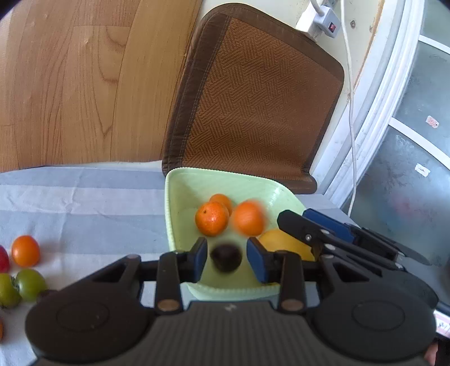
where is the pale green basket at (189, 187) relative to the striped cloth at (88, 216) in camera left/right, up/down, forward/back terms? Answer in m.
0.113 m to the right / 0.034 m up / 0.060 m forward
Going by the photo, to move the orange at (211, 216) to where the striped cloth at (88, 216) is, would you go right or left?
left
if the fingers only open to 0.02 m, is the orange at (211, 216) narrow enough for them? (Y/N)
N
